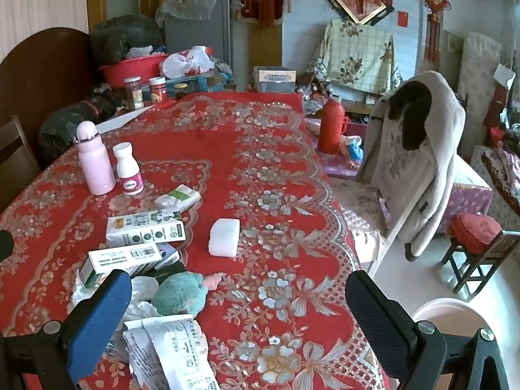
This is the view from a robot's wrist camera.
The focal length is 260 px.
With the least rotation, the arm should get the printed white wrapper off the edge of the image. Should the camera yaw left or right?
right
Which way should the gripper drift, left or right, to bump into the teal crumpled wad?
left
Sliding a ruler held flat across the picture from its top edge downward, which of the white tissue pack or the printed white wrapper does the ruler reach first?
the white tissue pack
